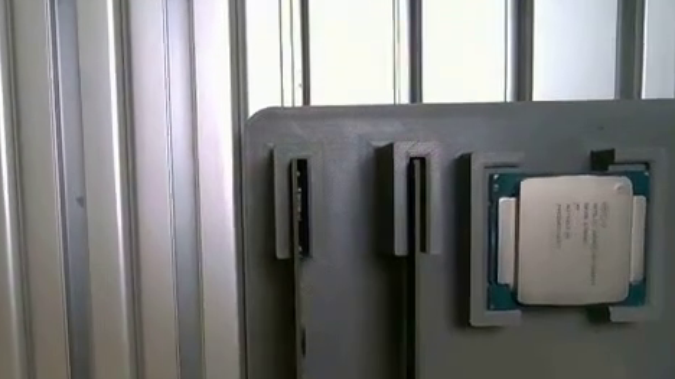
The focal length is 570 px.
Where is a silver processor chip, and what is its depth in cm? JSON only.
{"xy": [574, 229], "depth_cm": 18.2}
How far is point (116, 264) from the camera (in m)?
0.20
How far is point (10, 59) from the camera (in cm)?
19.9
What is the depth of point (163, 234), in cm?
20.3
